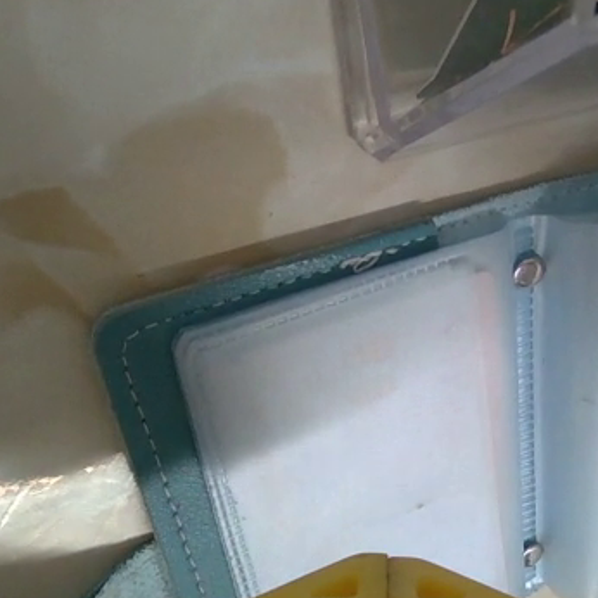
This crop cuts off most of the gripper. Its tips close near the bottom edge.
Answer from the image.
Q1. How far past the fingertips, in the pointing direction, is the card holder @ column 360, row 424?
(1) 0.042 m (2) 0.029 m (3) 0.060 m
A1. (2)

